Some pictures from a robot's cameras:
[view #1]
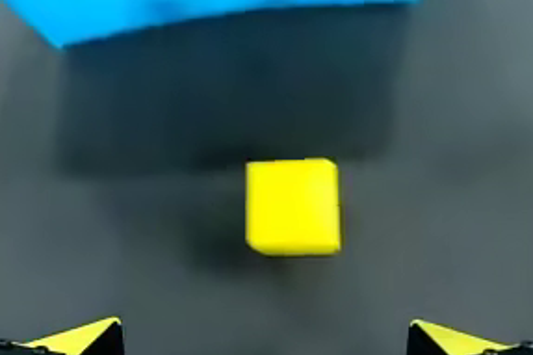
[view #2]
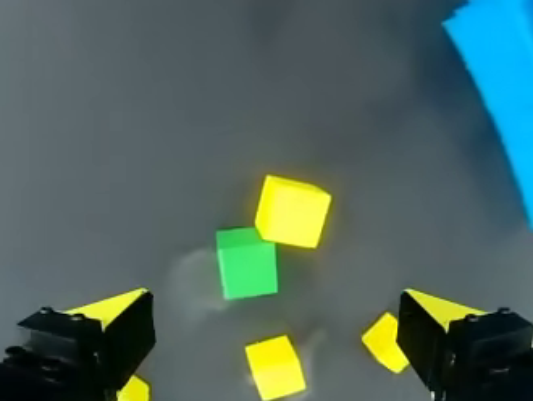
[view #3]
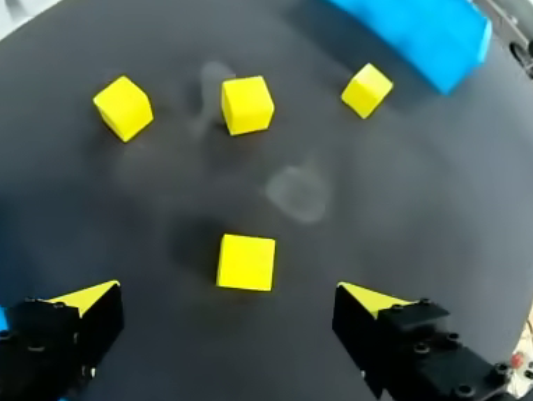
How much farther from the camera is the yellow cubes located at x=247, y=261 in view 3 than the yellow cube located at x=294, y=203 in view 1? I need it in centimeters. 2.5
